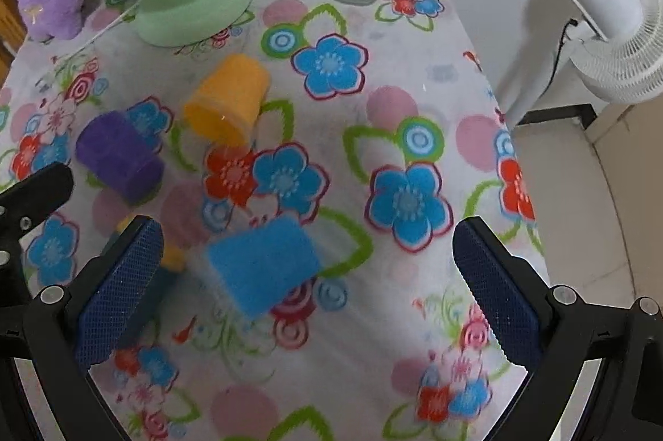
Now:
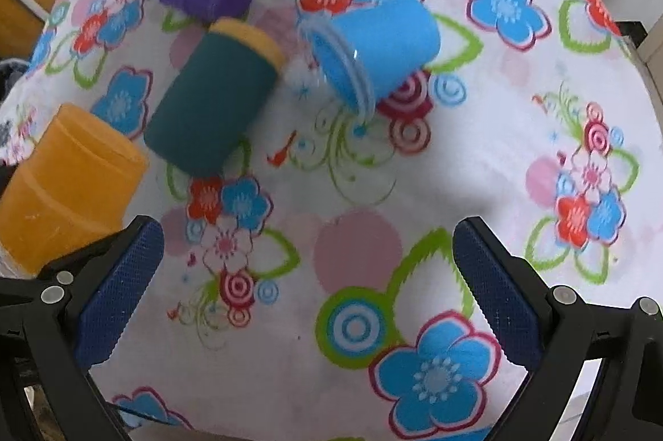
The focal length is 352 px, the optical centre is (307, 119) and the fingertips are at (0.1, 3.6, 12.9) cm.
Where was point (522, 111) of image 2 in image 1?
[400, 314]
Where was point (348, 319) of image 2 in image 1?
out of view
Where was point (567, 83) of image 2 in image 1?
[454, 284]
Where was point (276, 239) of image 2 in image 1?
[181, 396]
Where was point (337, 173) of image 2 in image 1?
[228, 356]
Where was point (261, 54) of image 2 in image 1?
[160, 265]
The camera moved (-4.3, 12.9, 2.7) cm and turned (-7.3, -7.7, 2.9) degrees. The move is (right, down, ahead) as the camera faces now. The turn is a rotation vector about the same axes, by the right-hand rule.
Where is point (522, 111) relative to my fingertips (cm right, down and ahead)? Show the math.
In image 1: (400, 314)
Lens distortion: too large to triangulate
Depth by eye ≈ 22.5 cm
Right of the camera ≈ 15.9 cm
Down from the camera ≈ -0.7 cm
Offset = (right, down, depth) - fingertips = (15.9, -0.7, 22.5) - (0.1, 3.6, 12.9) = (15.8, -4.3, 9.6) cm
Is that point where the fingertips would close? no
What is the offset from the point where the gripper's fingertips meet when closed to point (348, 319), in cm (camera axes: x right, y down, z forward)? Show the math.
In image 1: out of view, so can't triangulate
Depth by eye ≈ 19.7 cm
Right of the camera ≈ 2.6 cm
Down from the camera ≈ 12.8 cm
Offset = (right, down, depth) - fingertips = (2.6, 12.8, 19.7) - (0.1, 3.6, 12.9) = (2.5, 9.2, 6.8) cm
Is that point where the fingertips would close? no
